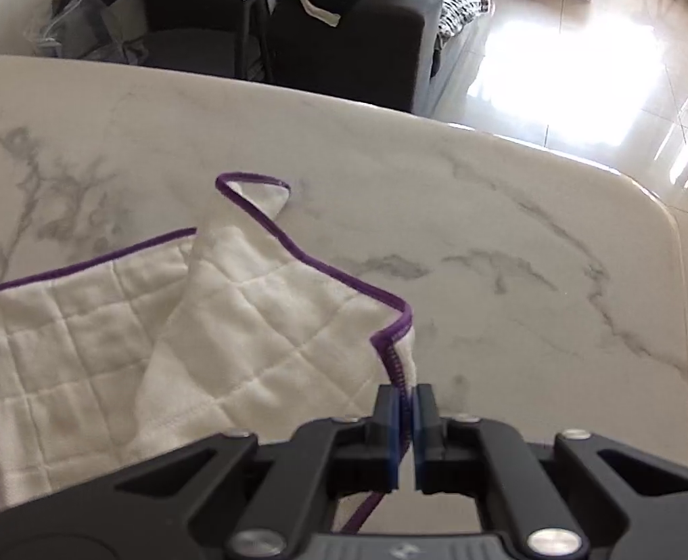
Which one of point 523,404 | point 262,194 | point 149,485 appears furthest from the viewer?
point 262,194

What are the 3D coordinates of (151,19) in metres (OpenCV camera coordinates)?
(-0.545, -0.697, 1.175)

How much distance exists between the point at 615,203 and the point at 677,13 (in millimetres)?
3517

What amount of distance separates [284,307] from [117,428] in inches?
4.59

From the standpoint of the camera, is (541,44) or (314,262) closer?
(314,262)

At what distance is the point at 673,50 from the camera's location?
217.5 cm

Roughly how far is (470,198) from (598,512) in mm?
315

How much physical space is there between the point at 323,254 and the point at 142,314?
0.122m

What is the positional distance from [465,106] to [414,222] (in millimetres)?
1504

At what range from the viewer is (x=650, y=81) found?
192.9 centimetres

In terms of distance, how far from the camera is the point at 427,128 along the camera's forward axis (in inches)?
15.91

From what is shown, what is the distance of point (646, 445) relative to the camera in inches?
9.59

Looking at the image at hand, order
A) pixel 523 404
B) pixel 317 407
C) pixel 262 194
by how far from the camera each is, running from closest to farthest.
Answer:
pixel 317 407 → pixel 523 404 → pixel 262 194

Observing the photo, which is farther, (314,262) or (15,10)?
(15,10)

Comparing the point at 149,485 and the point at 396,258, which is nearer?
the point at 149,485

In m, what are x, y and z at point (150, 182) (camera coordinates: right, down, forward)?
(-0.152, -0.074, 0.368)

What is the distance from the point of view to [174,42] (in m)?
1.114

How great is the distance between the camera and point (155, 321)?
10.33 inches

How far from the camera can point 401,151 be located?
0.388 m

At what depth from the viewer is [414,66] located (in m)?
1.080

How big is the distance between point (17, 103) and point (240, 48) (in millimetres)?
497

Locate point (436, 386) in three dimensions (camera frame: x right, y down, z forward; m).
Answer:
(0.050, 0.059, 0.272)

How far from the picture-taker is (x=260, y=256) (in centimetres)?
28.7
